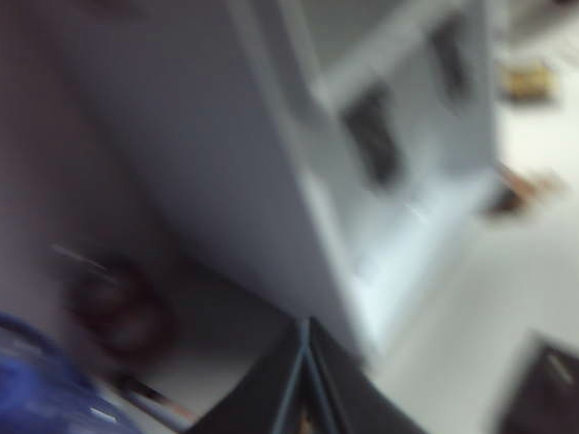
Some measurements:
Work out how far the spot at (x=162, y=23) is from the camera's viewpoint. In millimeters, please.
About 242 mm.
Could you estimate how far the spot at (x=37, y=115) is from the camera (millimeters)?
Somewhere near 365 mm.
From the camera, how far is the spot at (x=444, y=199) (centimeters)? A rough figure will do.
It's 46 cm away.
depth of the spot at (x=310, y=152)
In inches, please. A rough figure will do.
The camera is 10 in from the spot at (x=310, y=152).
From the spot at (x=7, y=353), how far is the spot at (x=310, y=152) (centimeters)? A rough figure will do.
Around 24 cm.
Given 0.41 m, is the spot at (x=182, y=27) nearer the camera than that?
Yes
